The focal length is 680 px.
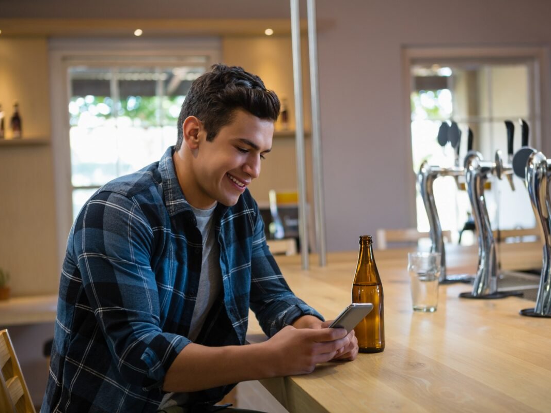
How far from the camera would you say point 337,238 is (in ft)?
17.6

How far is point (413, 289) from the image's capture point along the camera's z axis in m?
1.62

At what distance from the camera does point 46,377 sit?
16.1 feet

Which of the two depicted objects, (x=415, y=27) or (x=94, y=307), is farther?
(x=415, y=27)

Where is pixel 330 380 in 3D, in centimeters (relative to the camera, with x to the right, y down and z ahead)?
(9, 27, 105)

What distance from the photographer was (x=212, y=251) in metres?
1.41

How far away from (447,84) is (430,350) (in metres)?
4.67

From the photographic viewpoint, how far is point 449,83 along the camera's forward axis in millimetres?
5563

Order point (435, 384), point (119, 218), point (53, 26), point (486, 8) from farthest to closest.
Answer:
1. point (486, 8)
2. point (53, 26)
3. point (119, 218)
4. point (435, 384)

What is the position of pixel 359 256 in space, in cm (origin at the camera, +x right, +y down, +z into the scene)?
(16, 10, 130)

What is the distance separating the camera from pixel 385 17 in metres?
5.42

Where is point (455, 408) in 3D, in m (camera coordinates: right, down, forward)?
(0.23, 0.26, 0.87)

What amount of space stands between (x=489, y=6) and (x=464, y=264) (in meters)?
3.77

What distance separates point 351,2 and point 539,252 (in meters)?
3.22

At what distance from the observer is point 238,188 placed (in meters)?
1.33

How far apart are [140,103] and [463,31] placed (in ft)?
8.75

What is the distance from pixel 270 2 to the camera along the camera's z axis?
5.23 metres

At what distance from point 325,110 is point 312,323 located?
4.14 metres

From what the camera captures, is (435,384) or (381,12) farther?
(381,12)

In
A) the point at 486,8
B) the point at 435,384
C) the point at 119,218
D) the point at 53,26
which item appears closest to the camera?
the point at 435,384

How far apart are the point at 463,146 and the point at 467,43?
84 centimetres

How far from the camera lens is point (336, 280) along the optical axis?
2.14m

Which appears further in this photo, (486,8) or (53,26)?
(486,8)
